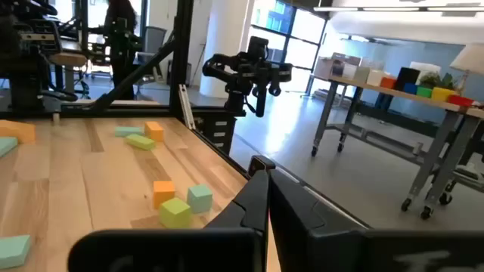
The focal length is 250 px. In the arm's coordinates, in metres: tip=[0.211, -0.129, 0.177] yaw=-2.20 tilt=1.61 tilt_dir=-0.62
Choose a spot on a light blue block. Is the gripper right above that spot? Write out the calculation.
Light blue block: at (13, 245)
Going straight down, the gripper lands: below the picture
Error right in the picture ≈ -0.219 m
Error up in the picture ≈ 0.107 m
Picture right, in the arm's axes = (cos(yaw), sin(yaw)) = (cos(-2.20), sin(-2.20)) = (-0.589, -0.808)
Picture up, in the arm's axes = (-sin(yaw), cos(yaw)) = (0.808, -0.589)
Move = error right * picture right + error up * picture up = -0.219 * (-0.589, -0.808) + 0.107 * (0.808, -0.589) = (0.215, 0.114) m
Goal = tip + move = (0.211, -0.129) + (0.215, 0.114) = (0.426, -0.015) m
Length of the move = sqrt(0.215^2 + 0.114^2) = 0.243 m
Lined up (within 0.02 m)? 0.243 >= 0.02, so no
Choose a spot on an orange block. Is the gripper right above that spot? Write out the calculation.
Orange block: at (163, 187)
Going straight down, the gripper lands: below the picture
Error right in the picture ≈ -0.105 m
Error up in the picture ≈ 0.231 m
Picture right, in the arm's axes = (cos(yaw), sin(yaw)) = (cos(-2.20), sin(-2.20)) = (-0.589, -0.808)
Picture up, in the arm's axes = (-sin(yaw), cos(yaw)) = (0.808, -0.589)
Move = error right * picture right + error up * picture up = -0.105 * (-0.589, -0.808) + 0.231 * (0.808, -0.589) = (0.248, -0.051) m
Goal = tip + move = (0.211, -0.129) + (0.248, -0.051) = (0.459, -0.180) m
Length of the move = sqrt(0.248^2 + (-0.051)^2) = 0.253 m
Lined up (within 0.02 m)? 0.253 >= 0.02, so no
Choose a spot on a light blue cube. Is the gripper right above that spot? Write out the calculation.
Light blue cube: at (199, 199)
Going straight down, the gripper lands: below the picture
Error right in the picture ≈ -0.049 m
Error up in the picture ≈ 0.225 m
Picture right, in the arm's axes = (cos(yaw), sin(yaw)) = (cos(-2.20), sin(-2.20)) = (-0.589, -0.808)
Picture up, in the arm's axes = (-sin(yaw), cos(yaw)) = (0.808, -0.589)
Move = error right * picture right + error up * picture up = -0.049 * (-0.589, -0.808) + 0.225 * (0.808, -0.589) = (0.211, -0.093) m
Goal = tip + move = (0.211, -0.129) + (0.211, -0.093) = (0.422, -0.222) m
Length of the move = sqrt(0.211^2 + (-0.093)^2) = 0.231 m
Lined up (within 0.02 m)? 0.231 >= 0.02, so no
